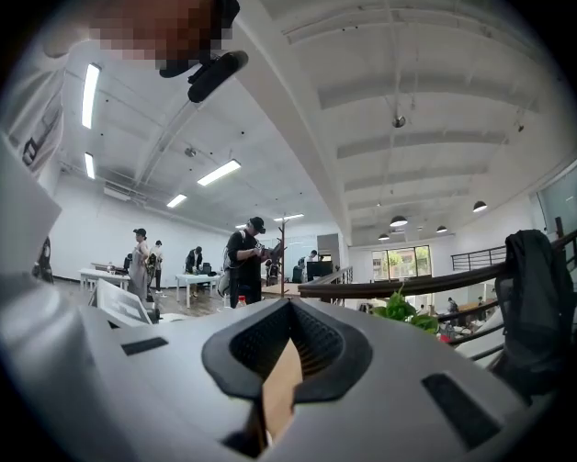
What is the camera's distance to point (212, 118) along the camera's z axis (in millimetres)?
1996

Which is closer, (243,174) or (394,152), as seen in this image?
(394,152)

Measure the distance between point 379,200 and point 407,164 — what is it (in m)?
2.014

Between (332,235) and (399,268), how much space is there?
405.1 centimetres

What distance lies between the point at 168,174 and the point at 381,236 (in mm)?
8719

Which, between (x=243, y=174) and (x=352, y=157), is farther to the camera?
(x=243, y=174)

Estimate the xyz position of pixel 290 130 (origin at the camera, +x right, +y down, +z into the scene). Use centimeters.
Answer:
(1.8, -79.4, 96.8)

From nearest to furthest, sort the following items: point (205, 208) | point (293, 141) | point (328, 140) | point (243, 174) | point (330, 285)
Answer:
point (330, 285)
point (293, 141)
point (328, 140)
point (243, 174)
point (205, 208)

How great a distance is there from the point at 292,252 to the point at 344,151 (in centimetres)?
420.3

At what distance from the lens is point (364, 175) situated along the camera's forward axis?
147.94 inches

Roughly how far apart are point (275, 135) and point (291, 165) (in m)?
1.043

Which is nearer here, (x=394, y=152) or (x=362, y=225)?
(x=394, y=152)

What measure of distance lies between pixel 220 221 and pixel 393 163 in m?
7.064

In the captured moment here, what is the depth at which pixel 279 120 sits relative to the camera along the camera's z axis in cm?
87.3

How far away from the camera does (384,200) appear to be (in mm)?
4838

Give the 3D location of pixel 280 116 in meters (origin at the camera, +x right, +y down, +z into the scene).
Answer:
(-0.057, -0.825, 0.836)

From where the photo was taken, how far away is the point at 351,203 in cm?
528.0

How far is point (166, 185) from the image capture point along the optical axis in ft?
12.648

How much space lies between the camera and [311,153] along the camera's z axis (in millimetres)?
1223

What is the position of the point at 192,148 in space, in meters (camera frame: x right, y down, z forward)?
(-1.598, -1.380, 1.857)

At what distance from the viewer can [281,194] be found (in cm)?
495.1

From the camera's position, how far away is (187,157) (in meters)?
2.861

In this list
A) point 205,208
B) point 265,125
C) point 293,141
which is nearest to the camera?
point 293,141
